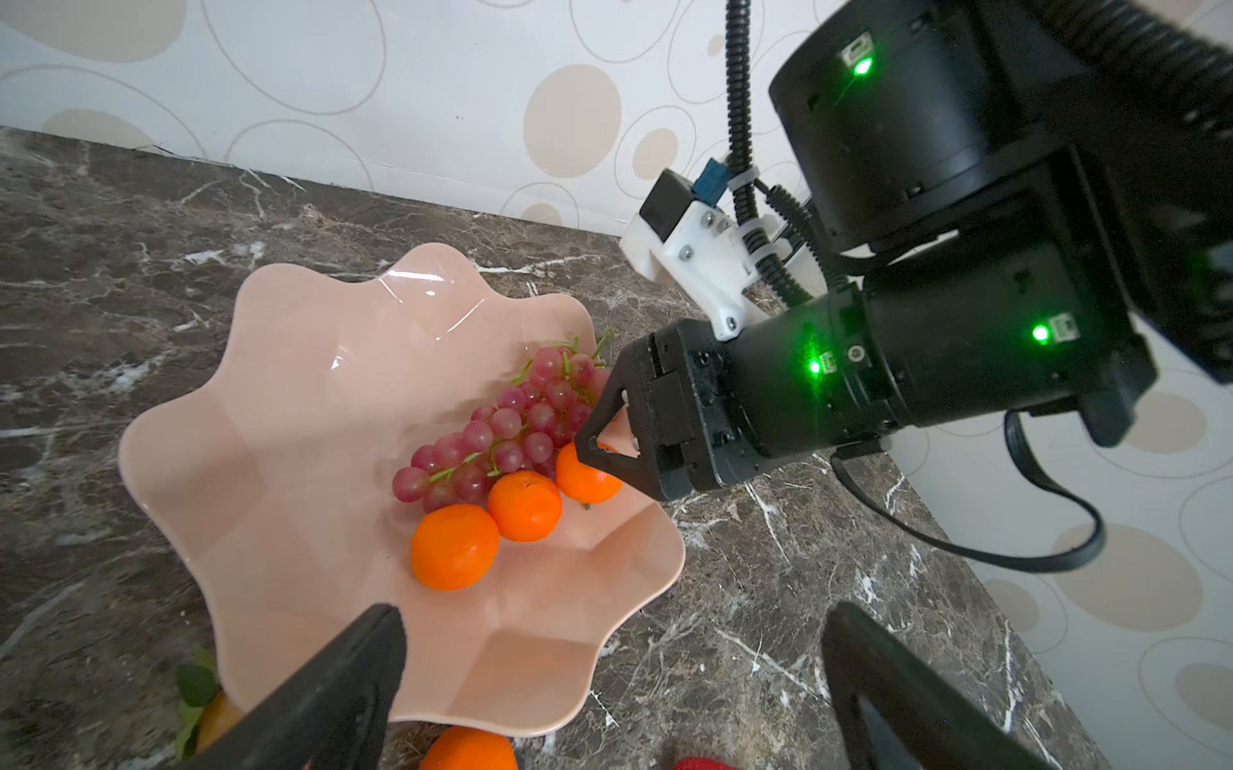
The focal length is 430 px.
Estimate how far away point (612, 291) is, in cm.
47.2
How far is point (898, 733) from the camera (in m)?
0.071
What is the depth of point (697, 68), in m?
0.442
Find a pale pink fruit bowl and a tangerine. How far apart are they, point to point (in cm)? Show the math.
Pale pink fruit bowl: at (259, 466), depth ≈ 19.7 cm
Tangerine: at (456, 541), depth ≈ 21.6 cm
Offset in the image plane ≈ 9.2 cm
Depth offset = 21.6 − 19.7 = 1.9 cm
Straight-line distance = √(offset in the image plane² + depth offset²) = √(9.2² + 1.9²) = 9.4 cm
